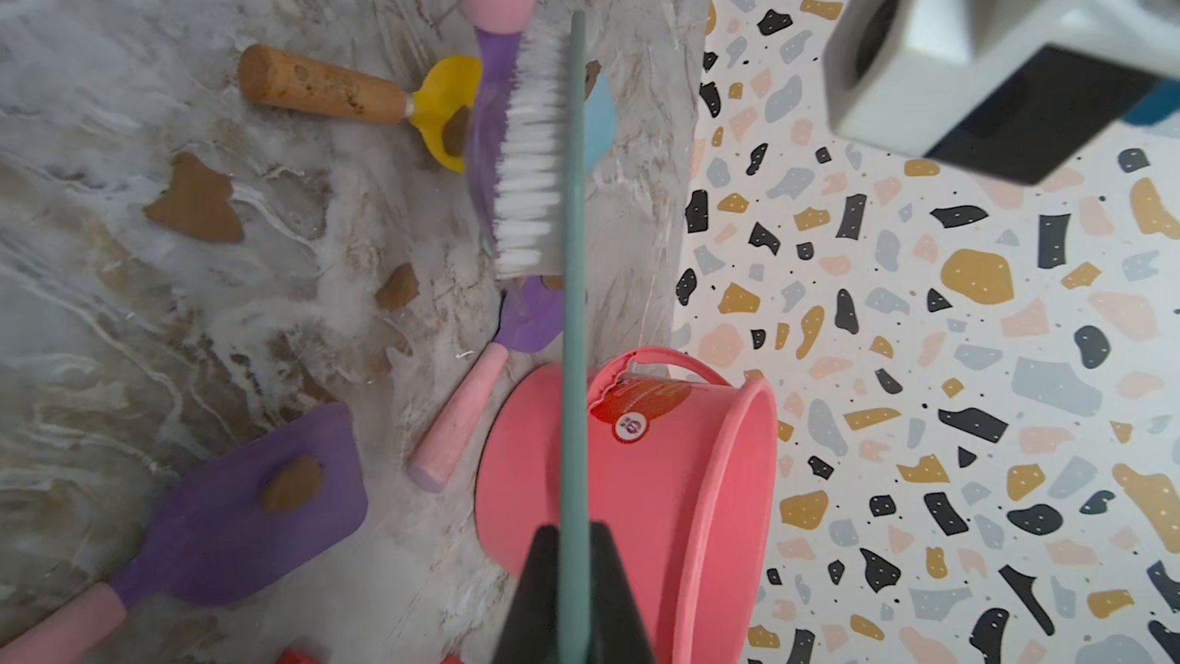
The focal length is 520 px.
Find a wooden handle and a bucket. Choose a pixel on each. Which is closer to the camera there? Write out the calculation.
Wooden handle: pixel (289, 81), depth ≈ 21.5 cm
Bucket: pixel (684, 440), depth ≈ 32.2 cm
Compare the depths: 21.5 < 32.2
Answer: wooden handle
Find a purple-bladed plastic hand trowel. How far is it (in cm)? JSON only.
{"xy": [222, 546], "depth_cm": 23.3}
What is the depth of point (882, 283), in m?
0.61
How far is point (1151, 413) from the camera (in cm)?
49.2
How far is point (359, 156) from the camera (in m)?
0.28
